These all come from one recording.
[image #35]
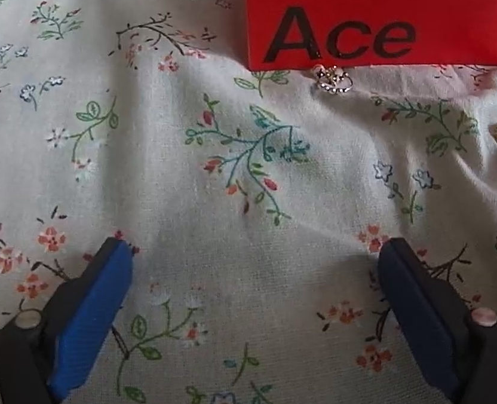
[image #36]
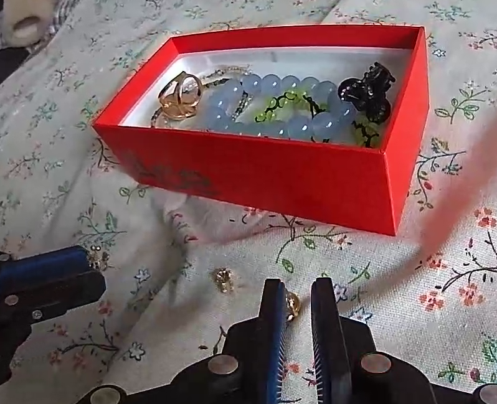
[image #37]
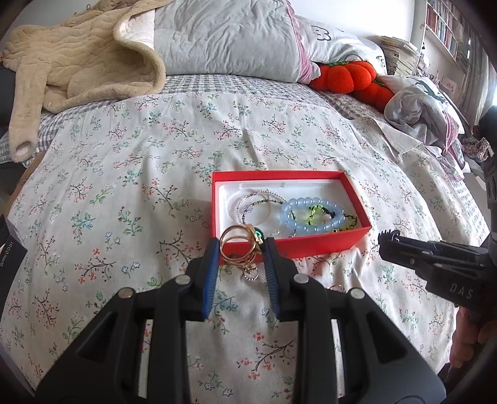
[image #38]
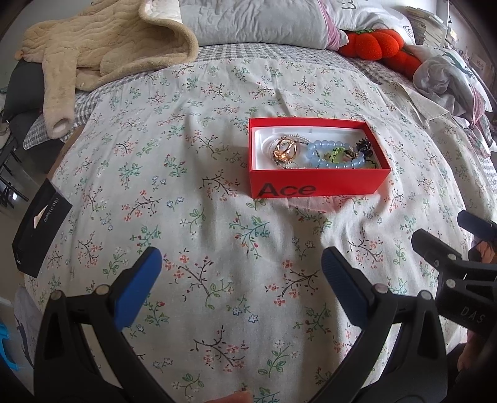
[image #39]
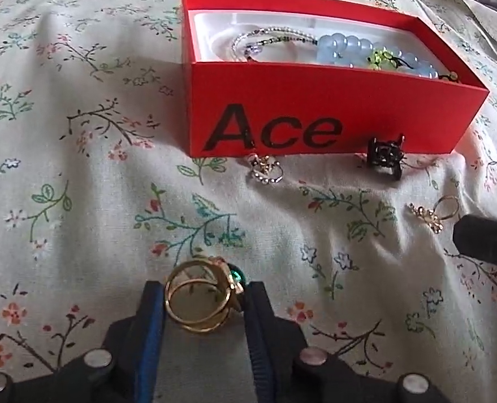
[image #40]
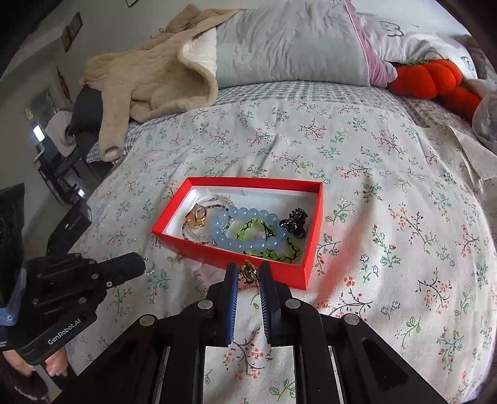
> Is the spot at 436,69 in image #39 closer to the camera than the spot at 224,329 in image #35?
no
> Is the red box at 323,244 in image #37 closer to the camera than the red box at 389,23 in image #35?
no
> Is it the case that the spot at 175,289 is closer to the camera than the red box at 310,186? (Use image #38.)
yes
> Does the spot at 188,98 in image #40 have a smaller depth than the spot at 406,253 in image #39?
no
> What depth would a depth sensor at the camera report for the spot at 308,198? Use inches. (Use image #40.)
7.4 inches
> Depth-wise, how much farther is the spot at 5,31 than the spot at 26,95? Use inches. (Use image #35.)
1.0 inches
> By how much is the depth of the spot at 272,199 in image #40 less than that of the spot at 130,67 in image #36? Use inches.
6.4 inches
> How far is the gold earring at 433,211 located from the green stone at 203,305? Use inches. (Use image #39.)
5.3 inches
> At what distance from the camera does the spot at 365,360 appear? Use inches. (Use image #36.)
3.1 inches
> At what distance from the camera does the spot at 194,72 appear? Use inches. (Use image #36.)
10.1 inches
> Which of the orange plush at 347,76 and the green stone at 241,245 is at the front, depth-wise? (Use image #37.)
the green stone
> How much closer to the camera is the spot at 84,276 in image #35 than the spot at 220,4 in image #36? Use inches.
13.7 inches
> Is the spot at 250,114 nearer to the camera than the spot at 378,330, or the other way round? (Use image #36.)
the spot at 378,330
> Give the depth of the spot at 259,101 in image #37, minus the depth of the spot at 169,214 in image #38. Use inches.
7.9 inches
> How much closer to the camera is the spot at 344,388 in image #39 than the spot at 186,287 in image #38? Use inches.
4.6 inches
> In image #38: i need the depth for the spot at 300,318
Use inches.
6.2 inches
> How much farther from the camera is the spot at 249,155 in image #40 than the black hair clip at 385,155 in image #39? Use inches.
7.3 inches
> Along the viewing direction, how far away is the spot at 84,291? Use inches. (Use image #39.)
4.8 inches
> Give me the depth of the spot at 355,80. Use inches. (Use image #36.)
6.2 inches
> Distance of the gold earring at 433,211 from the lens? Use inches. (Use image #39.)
6.9 inches
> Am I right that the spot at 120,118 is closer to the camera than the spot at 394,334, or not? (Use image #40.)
no
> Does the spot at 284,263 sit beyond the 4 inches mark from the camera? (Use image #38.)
yes
